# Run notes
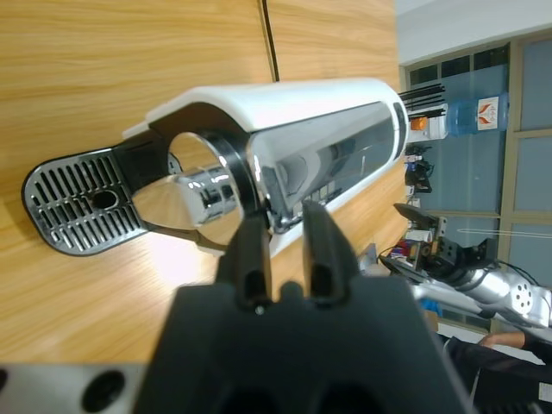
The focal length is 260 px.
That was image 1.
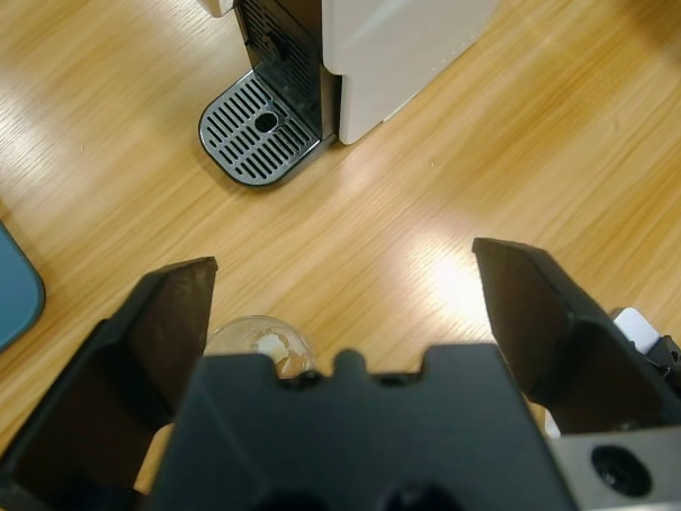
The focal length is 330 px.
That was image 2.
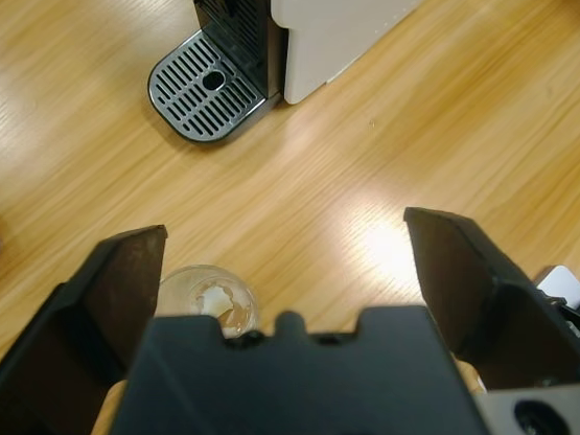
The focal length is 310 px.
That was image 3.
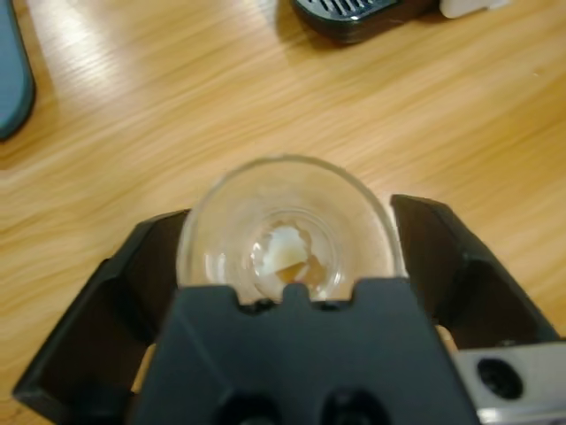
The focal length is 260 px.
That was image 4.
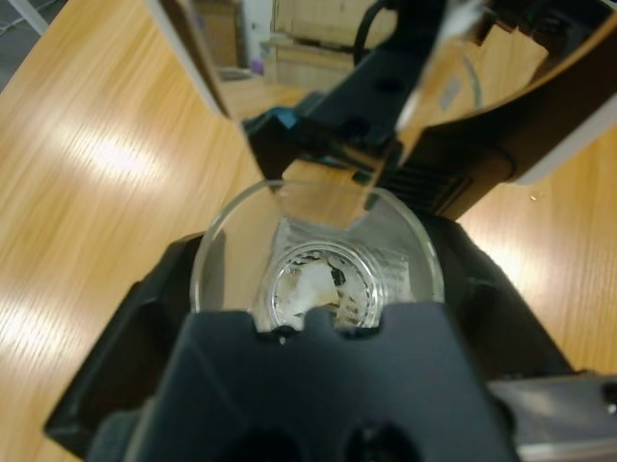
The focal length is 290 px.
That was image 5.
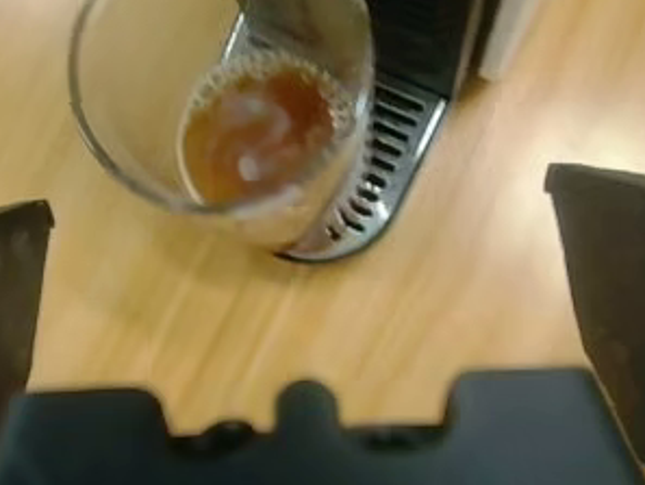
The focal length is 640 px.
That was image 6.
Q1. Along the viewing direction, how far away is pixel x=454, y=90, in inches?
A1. 8.6 inches

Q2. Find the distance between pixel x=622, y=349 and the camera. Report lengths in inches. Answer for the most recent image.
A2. 3.8 inches

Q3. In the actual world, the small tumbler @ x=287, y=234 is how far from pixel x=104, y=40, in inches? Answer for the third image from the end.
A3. 7.2 inches

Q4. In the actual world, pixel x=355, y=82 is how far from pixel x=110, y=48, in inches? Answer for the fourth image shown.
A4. 6.6 inches

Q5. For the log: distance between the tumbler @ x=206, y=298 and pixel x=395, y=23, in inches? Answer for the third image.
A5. 12.3 inches

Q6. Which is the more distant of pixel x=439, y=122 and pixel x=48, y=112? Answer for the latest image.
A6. pixel x=48, y=112

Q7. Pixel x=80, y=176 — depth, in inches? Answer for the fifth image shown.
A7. 9.0 inches

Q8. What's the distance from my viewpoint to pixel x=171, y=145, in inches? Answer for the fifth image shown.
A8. 9.0 inches

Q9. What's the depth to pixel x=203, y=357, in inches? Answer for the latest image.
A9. 9.6 inches

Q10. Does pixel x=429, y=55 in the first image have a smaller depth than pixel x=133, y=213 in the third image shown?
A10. no

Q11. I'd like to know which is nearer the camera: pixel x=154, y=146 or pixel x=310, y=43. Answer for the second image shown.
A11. pixel x=310, y=43

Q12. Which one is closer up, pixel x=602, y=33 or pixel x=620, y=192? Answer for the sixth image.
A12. pixel x=620, y=192

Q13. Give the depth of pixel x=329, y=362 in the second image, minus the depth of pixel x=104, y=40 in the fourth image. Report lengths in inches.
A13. 4.0 inches

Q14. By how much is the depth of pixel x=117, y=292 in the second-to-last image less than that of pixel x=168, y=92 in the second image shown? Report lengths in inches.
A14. 4.3 inches

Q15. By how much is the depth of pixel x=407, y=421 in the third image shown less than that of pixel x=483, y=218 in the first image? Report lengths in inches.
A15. 94.4 inches

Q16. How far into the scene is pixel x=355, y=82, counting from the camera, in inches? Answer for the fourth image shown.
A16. 6.9 inches

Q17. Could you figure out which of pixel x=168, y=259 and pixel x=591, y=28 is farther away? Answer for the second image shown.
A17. pixel x=591, y=28

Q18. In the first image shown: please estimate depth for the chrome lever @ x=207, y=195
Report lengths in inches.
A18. 5.3 inches

